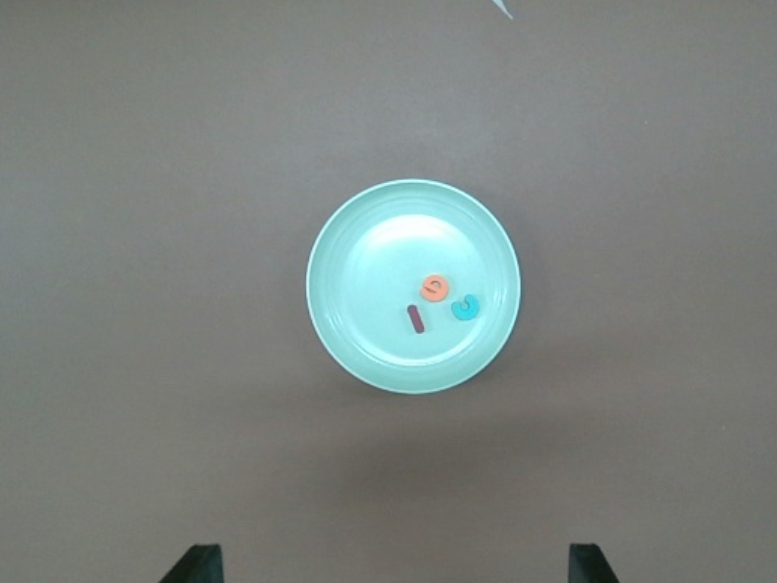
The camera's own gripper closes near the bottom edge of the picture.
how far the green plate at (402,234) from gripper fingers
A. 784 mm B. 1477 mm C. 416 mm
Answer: C
